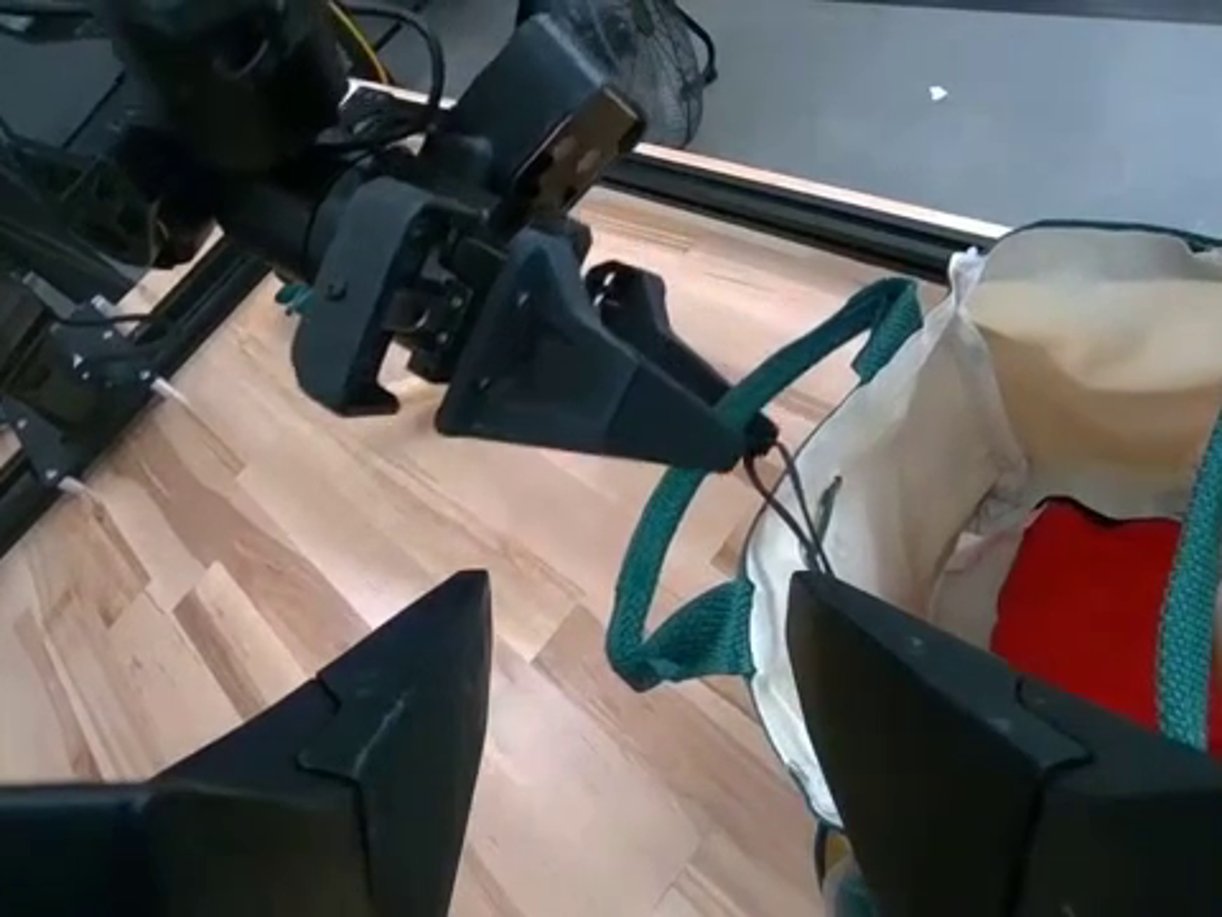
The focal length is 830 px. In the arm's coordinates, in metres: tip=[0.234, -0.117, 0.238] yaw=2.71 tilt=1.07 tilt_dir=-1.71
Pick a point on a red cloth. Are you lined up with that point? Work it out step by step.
Red cloth: pixel (1093, 612)
Going straight down, the gripper lands at: (944, 892)
Gap right in the image ≈ 0.071 m
Gap up in the image ≈ 0.070 m
Image right, in the arm's axes = (cos(yaw), sin(yaw)) = (cos(2.71), sin(2.71)) = (-0.908, 0.418)
Image up, in the arm's axes = (-sin(yaw), cos(yaw)) = (-0.418, -0.908)
Move = gap right * image right + gap up * image up = 0.071 * (-0.908, 0.418) + 0.070 * (-0.418, -0.908) = (-0.094, -0.034) m
Goal = tip + move = (0.234, -0.117) + (-0.094, -0.034) = (0.140, -0.151) m
Length of the move = sqrt((-0.094)^2 + (-0.034)^2) = 0.100 m
Lined up (within 0.02 m)? 0.100 >= 0.02, so no
